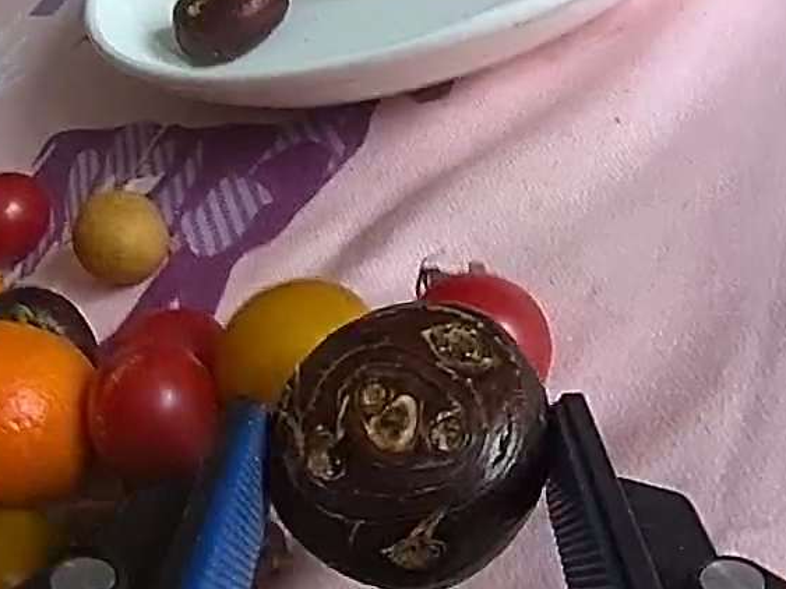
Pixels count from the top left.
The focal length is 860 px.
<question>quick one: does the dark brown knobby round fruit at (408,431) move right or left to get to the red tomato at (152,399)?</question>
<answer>left</answer>
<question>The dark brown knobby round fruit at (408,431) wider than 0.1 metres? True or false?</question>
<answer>false</answer>
